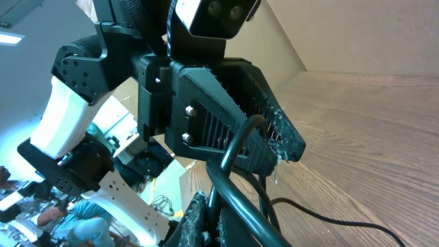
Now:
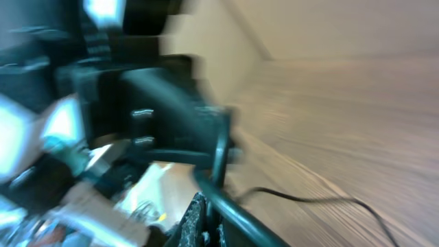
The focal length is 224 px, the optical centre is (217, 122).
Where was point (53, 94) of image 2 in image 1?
[108, 85]
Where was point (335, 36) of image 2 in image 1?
[382, 52]
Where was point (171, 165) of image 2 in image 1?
[194, 164]
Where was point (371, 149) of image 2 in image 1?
[413, 176]
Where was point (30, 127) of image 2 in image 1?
[82, 113]
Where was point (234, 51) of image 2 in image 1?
[270, 58]
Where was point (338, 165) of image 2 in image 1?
[372, 189]
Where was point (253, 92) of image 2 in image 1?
[284, 102]
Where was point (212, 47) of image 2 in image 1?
[248, 53]
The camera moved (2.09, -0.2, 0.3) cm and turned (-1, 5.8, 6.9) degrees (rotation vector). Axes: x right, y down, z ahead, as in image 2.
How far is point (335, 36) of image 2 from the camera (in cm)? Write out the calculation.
In image 1: (382, 52)
Lens distortion: small
With the camera's turn undone = (382, 52) rotated by (1, -5.8, -6.9) degrees = (341, 35)
Parallax in x = 341 - 335 = 6 px, too small to triangulate
Estimated depth: about 67.4 cm
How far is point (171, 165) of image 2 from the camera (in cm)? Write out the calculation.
In image 1: (194, 164)
Lens distortion: small
With the camera's turn undone = (194, 164) rotated by (1, -5.8, -6.9) degrees = (176, 164)
Parallax in x = 176 - 171 = 5 px, too small to triangulate
Estimated depth: about 109.6 cm
